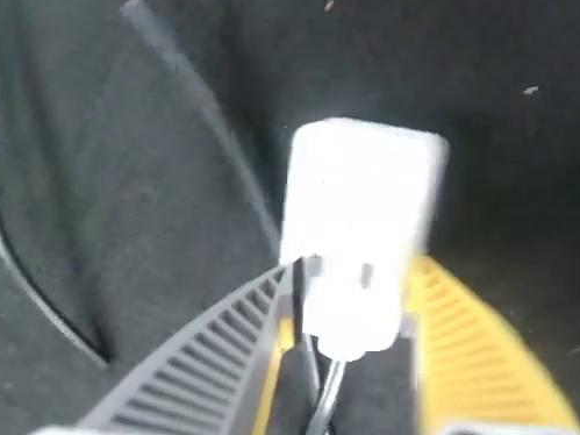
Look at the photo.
Length of the white plug (longest side) in cm? A rough figure will do.
5cm
Could a parallel gripper set to 2cm close around the white plug?
no
Estimate how far from the lens the white plug is. (Unit: cm) A rough figure will do.
11cm
